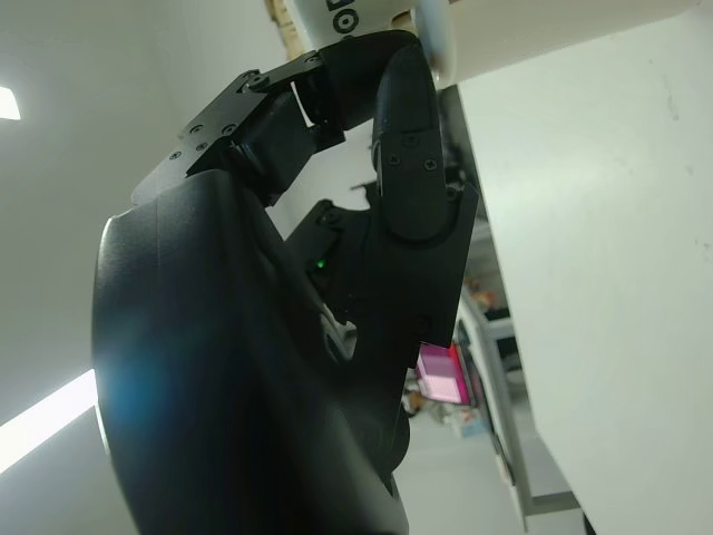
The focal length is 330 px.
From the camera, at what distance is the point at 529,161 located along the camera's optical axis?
0.34m

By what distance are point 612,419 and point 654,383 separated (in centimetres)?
12.0

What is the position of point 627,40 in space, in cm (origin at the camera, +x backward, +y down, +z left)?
(-16.9, -11.5, -14.7)

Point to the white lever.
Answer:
[435, 35]

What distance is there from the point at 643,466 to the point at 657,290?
196 mm

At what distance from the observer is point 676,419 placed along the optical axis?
222 millimetres

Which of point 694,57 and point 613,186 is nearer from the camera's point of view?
point 694,57

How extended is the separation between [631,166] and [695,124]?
2.13 inches

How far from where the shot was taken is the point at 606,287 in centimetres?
26.5

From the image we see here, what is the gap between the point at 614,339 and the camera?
0.911 ft

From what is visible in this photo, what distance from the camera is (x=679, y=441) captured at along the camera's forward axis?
225mm

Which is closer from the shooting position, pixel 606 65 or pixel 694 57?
pixel 694 57

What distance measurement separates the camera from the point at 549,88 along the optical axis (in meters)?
0.26

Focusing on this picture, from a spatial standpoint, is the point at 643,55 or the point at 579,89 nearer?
the point at 643,55

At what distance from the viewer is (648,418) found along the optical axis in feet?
0.85

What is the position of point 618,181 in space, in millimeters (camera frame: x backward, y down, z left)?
(-213, -50, -175)

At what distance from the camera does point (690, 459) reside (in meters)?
0.22
